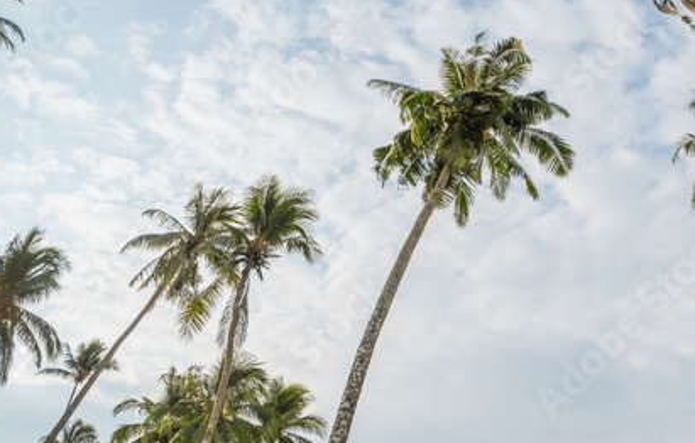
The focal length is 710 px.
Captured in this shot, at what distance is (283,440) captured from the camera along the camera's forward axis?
3176 cm

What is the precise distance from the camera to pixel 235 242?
2035cm

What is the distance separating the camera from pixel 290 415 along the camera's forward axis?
103 ft

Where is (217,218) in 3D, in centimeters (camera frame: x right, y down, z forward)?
(-369, 14, 2223)

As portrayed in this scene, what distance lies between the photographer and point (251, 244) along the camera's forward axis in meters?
20.1

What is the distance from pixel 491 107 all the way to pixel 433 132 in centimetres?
130

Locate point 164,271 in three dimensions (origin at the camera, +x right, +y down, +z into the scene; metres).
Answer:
(-5.60, 1.81, 23.63)

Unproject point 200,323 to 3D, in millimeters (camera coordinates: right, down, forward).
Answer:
(-4299, 3270, 22096)

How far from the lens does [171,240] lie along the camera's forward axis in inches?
921

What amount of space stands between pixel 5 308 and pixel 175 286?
734 cm

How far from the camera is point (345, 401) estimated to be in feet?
37.2

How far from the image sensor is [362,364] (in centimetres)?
1182

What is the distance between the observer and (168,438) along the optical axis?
1178 inches

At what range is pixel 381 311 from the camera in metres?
12.6

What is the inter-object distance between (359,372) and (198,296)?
11244 millimetres
